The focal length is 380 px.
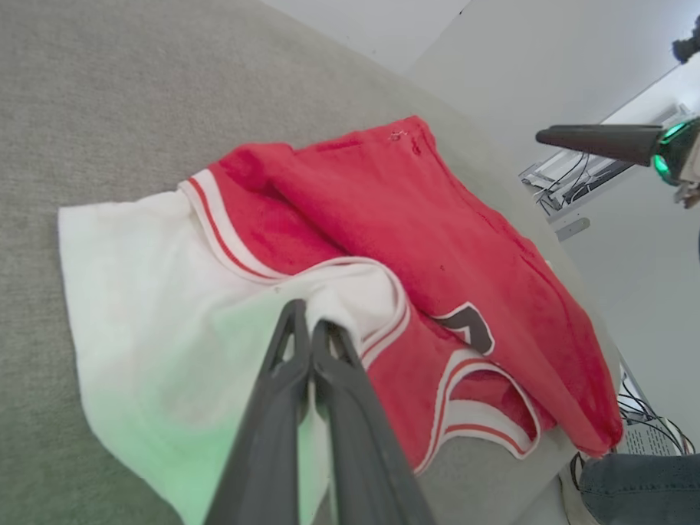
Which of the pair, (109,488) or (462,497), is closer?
(109,488)

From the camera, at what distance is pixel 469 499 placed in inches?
9.04

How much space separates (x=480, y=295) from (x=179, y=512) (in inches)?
8.54

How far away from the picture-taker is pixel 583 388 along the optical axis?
0.332m

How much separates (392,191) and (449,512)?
193mm

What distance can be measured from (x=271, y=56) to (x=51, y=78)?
0.155 metres

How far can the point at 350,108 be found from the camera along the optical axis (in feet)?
0.983

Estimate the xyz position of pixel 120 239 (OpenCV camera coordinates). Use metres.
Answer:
(-0.085, -0.008, 0.133)

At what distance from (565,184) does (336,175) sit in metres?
1.590

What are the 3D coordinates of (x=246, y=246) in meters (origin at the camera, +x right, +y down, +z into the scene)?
(-0.046, -0.007, 0.166)

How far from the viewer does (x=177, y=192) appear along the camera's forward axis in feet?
0.522

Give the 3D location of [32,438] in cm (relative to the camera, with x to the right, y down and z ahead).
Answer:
(-9.5, 5.3, 10.3)

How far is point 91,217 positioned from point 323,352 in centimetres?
11.1

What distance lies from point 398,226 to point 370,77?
0.198 m

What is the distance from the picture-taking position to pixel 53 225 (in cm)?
12.6

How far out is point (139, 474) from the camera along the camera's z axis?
118mm

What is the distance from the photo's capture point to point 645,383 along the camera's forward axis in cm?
132.3

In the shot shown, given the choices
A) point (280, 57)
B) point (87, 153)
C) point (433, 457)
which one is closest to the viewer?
point (87, 153)

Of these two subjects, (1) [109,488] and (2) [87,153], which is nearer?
(1) [109,488]

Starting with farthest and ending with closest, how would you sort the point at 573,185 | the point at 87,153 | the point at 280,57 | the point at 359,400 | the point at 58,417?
the point at 573,185, the point at 280,57, the point at 87,153, the point at 58,417, the point at 359,400

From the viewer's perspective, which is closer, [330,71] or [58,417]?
[58,417]

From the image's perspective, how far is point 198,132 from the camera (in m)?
0.188

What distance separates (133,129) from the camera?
0.164m
